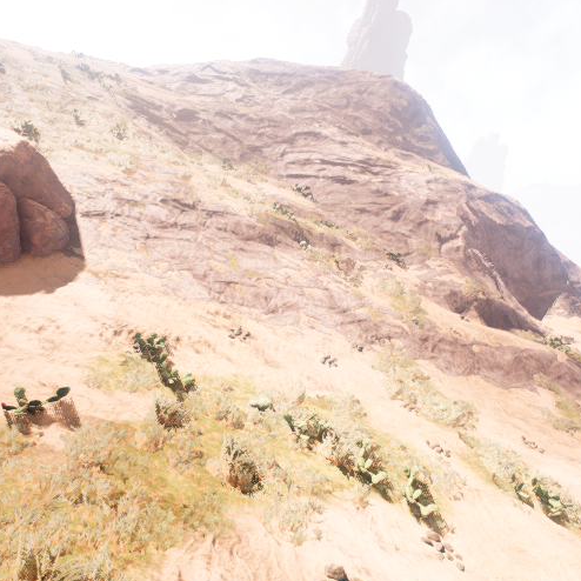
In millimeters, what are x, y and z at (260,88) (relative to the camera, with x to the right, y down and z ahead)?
(-2835, -18943, 34508)

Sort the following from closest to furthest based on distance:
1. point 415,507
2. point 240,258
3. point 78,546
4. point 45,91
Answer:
point 78,546, point 415,507, point 240,258, point 45,91

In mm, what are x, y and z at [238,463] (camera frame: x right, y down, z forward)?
(-763, 2493, 5504)

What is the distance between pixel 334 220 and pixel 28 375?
16.5 metres

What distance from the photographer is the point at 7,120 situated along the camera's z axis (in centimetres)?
1281

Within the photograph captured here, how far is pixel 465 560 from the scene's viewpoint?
18.1ft

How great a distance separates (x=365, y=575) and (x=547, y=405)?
12.5 meters

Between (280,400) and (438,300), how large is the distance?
37.9 ft

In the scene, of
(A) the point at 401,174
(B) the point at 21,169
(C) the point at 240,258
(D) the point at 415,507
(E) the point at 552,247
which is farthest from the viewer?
(E) the point at 552,247

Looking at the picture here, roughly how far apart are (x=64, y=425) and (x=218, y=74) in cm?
3594

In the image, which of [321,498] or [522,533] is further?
[522,533]

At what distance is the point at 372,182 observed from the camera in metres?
24.2

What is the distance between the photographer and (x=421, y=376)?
40.4ft

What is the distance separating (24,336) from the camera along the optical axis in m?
6.98

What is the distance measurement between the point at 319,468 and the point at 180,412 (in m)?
2.53

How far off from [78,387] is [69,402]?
17.3 inches

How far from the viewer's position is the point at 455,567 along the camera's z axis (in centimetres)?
528

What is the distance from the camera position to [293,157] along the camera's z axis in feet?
84.4

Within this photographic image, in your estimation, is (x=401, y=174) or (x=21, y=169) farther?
(x=401, y=174)

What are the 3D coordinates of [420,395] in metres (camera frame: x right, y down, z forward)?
(3.64, 2.94, 10.84)

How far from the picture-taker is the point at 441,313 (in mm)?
16091

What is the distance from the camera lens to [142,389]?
268 inches
